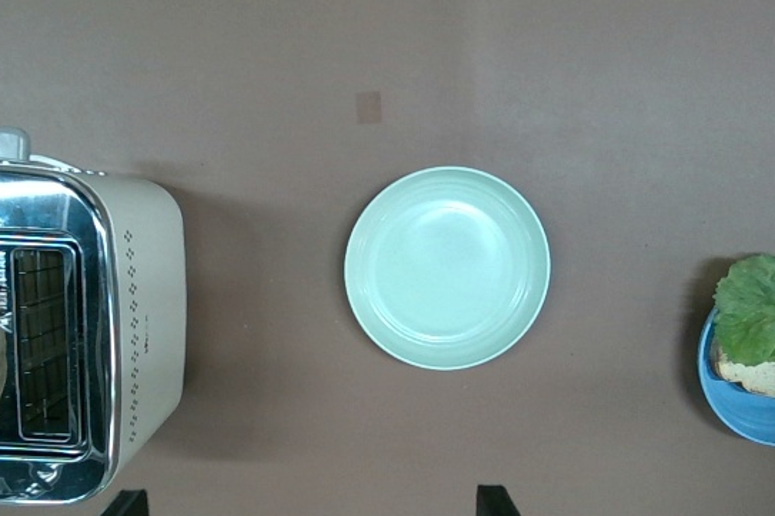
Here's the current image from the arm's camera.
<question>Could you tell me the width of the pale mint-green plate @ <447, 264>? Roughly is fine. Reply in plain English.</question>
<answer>The physical width of the pale mint-green plate @ <447, 264> comes out to 0.20 metres.</answer>
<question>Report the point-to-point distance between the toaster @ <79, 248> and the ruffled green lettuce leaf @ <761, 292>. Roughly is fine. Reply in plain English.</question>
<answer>A straight line from the toaster @ <79, 248> to the ruffled green lettuce leaf @ <761, 292> would be 0.60 metres long.</answer>
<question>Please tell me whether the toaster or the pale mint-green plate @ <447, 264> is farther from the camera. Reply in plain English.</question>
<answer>Given the toaster and the pale mint-green plate @ <447, 264>, the farther one from the lens is the pale mint-green plate.</answer>
